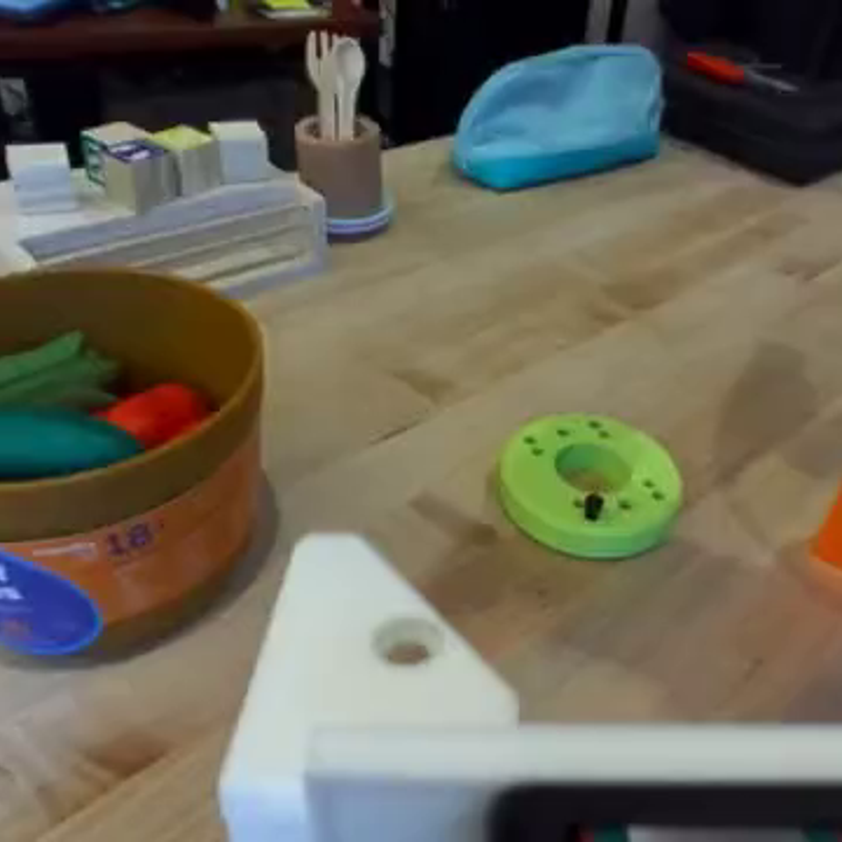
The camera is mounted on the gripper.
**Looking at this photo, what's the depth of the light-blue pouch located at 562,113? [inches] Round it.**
29 in

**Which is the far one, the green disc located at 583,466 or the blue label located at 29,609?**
the green disc

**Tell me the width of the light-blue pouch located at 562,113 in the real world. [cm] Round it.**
10 cm

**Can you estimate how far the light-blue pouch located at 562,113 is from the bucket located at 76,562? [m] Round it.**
0.58 m

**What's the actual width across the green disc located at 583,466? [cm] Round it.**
9 cm

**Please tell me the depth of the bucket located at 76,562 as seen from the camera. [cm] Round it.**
28 cm

